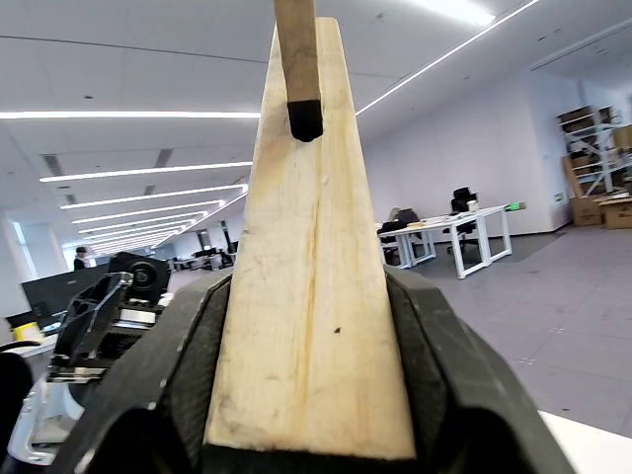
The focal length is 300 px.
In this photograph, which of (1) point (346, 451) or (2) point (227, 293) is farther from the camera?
(2) point (227, 293)

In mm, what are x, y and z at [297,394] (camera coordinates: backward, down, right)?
(-65, 30, -3)

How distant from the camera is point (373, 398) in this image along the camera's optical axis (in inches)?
2.53

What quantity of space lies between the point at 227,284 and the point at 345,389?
4.1 centimetres

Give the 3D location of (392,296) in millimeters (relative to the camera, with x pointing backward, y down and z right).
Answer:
(-78, 11, 21)

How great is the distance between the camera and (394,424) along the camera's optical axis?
62 millimetres

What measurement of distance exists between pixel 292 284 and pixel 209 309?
0.021m

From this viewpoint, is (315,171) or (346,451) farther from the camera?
(315,171)

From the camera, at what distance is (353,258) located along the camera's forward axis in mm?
84

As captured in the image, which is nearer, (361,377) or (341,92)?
(361,377)

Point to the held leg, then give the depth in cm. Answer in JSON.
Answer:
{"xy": [305, 197], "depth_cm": 9.4}

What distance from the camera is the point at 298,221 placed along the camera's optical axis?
90 millimetres

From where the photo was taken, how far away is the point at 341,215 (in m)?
0.091

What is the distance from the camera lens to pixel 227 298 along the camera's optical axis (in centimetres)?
8.1

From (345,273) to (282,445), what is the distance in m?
0.042

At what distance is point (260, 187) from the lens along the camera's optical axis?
97 mm

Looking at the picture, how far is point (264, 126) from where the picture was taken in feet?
0.360
